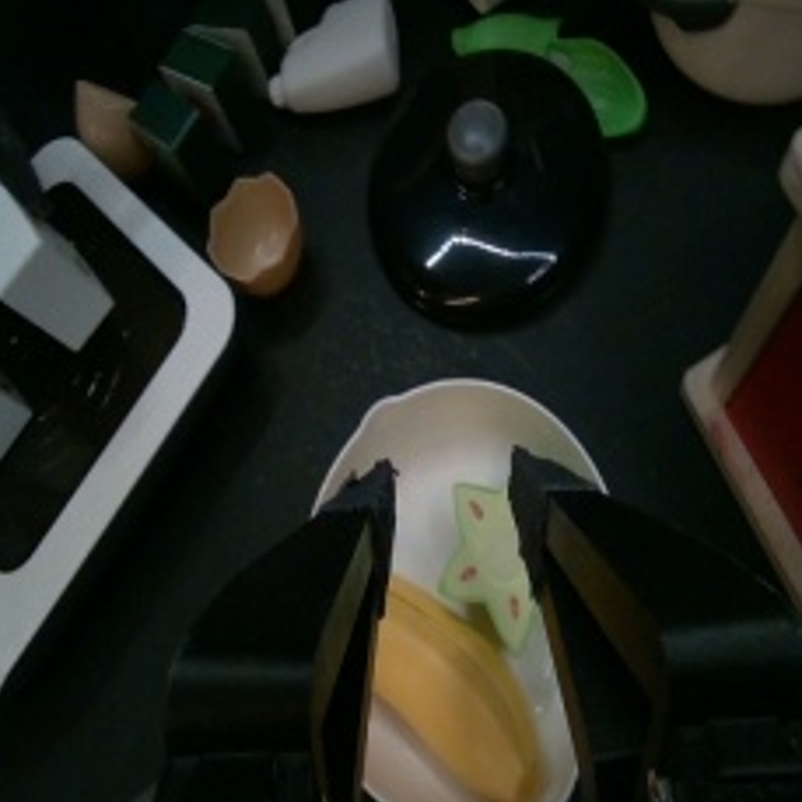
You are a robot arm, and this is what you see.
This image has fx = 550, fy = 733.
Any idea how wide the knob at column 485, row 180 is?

About 1.0 inches.

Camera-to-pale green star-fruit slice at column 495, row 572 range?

The camera is 7.7 inches from the pale green star-fruit slice at column 495, row 572.

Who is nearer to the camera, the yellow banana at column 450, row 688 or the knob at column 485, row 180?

Closer: the yellow banana

